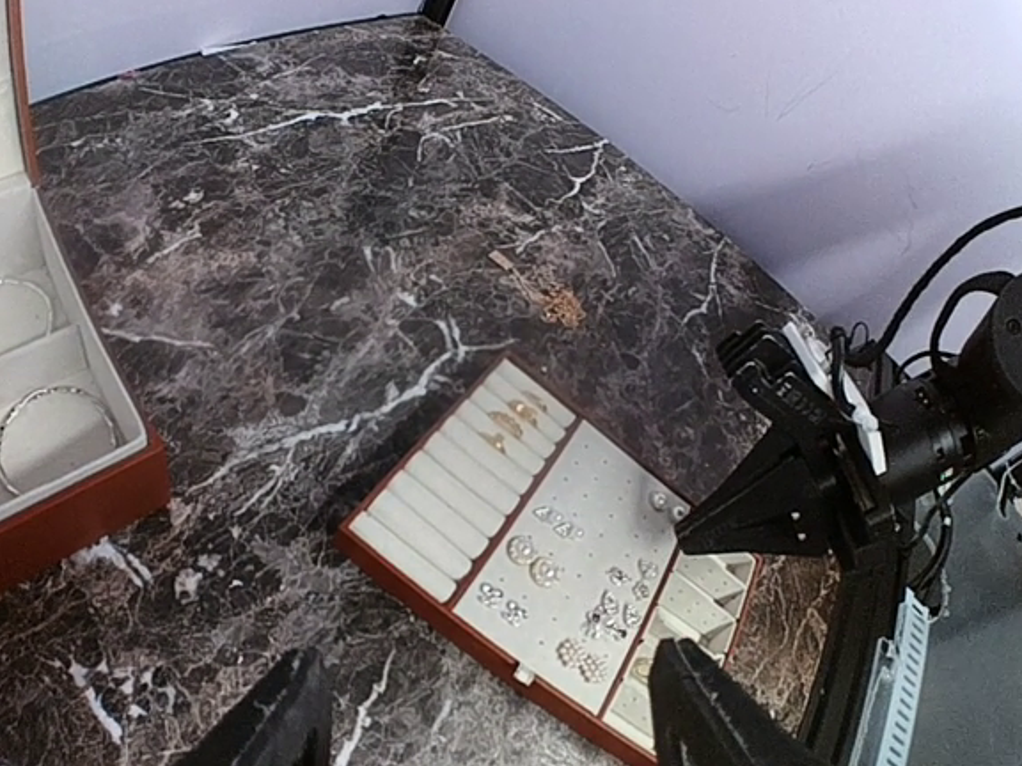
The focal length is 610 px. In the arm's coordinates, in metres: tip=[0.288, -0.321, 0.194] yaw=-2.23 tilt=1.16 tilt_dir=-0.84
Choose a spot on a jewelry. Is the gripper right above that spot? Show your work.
Jewelry: pixel (34, 396)
Spot straight below the gripper: (324, 735)
Error right in the image ≈ -0.170 m
Error up in the image ≈ 0.125 m
Image right, in the arm's axes = (cos(yaw), sin(yaw)) = (cos(-2.23), sin(-2.23)) = (-0.612, -0.790)
Image up, in the arm's axes = (-sin(yaw), cos(yaw)) = (0.790, -0.612)
Move = error right · image right + error up · image up = -0.170 · (-0.612, -0.790) + 0.125 · (0.790, -0.612) = (0.203, 0.058) m
Goal = tip + move = (0.288, -0.321) + (0.203, 0.058) = (0.491, -0.263) m
Distance to move = √(0.203² + 0.058²) = 0.211 m
Lined up (within 0.02 m)? 0.211 ≥ 0.02, so no
